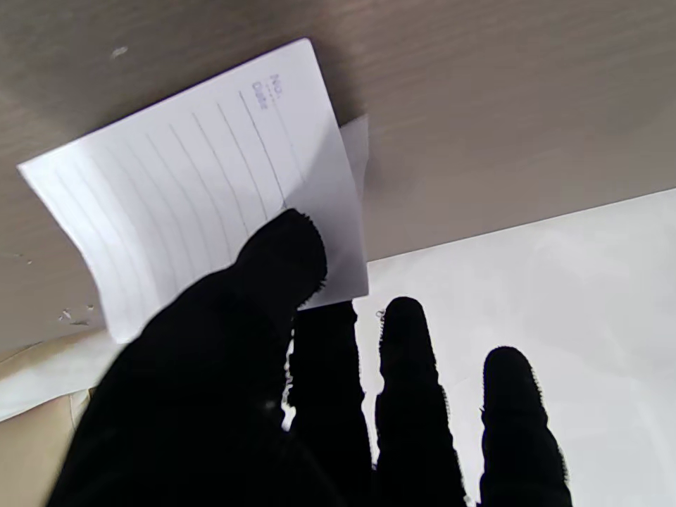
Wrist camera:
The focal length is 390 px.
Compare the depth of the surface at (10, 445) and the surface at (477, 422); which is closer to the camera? Closer: the surface at (477, 422)
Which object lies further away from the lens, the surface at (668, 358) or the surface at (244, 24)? I'd go with the surface at (668, 358).
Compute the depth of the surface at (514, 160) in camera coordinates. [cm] Approximately 20.2 cm.
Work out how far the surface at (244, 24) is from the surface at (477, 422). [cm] 33.1 cm or so.
